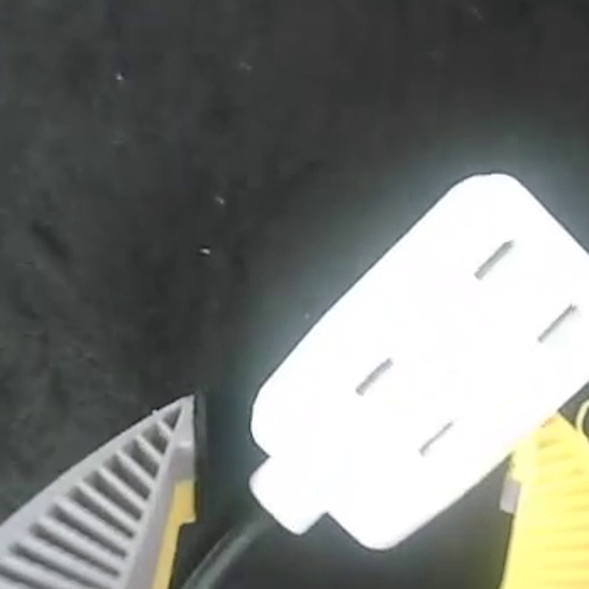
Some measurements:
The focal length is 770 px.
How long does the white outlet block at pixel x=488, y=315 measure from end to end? Estimated 6cm.
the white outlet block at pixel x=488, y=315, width It measures about 3cm.
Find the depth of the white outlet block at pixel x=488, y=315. 10cm or so.
